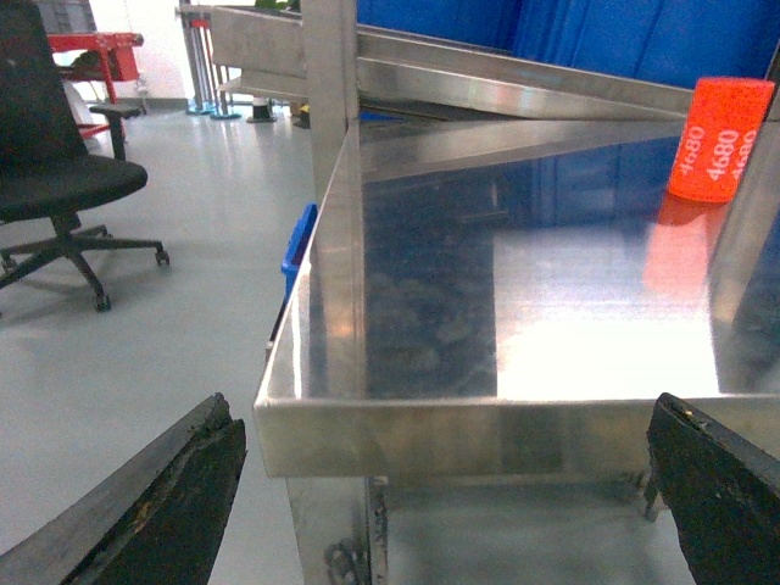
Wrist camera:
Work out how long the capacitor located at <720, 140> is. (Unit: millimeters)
93
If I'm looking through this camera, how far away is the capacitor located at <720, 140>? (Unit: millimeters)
367
